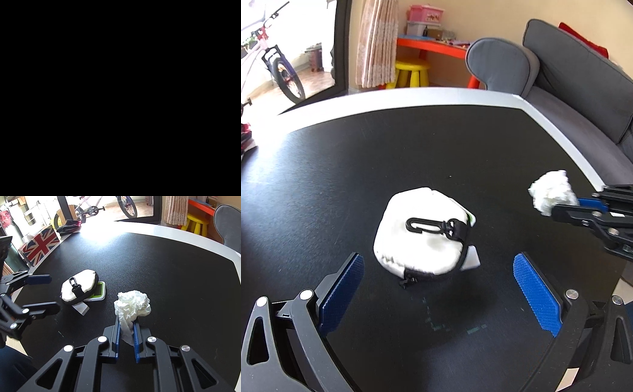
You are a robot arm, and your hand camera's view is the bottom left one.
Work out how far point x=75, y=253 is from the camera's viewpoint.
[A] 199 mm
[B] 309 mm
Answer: [B]
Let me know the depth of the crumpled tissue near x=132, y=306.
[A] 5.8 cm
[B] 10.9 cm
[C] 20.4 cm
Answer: [B]
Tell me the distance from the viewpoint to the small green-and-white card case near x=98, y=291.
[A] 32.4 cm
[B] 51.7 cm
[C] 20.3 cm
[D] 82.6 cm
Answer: [C]
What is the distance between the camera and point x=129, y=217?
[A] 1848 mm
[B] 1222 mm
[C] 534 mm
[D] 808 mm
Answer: [B]
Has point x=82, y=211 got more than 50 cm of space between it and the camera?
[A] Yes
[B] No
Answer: [A]
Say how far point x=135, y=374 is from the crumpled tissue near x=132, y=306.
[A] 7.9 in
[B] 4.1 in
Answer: [B]
